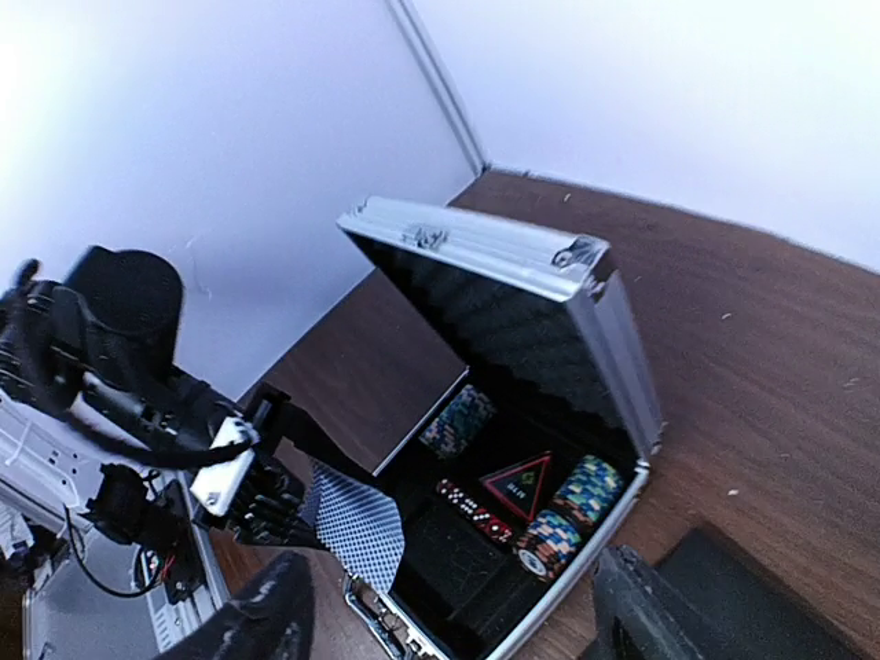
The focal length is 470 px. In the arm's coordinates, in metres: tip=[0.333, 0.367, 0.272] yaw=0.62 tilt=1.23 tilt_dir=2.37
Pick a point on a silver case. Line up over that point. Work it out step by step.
Silver case: pixel (560, 267)
Where the gripper would land: (622, 644)
Gap right in the picture ≈ 0.034 m, after correcting for the viewing angle (in raw pixels, the point is left of the landing spot)
Gap up in the picture ≈ 0.124 m
Picture right, in the arm's axes = (cos(yaw), sin(yaw)) = (cos(0.62), sin(0.62)) = (0.814, 0.581)
Picture up, in the arm's axes = (-sin(yaw), cos(yaw)) = (-0.581, 0.814)
Move = gap right × picture right + gap up × picture up = 0.034 × (0.814, 0.581) + 0.124 × (-0.581, 0.814) = (-0.044, 0.121) m
New position = tip + move = (0.333, 0.367) + (-0.044, 0.121) = (0.289, 0.488) m
Distance to move = √((-0.044)² + 0.121²) = 0.129 m
Lined up to begin with (within 0.02 m)? 0.129 ≥ 0.02, so no
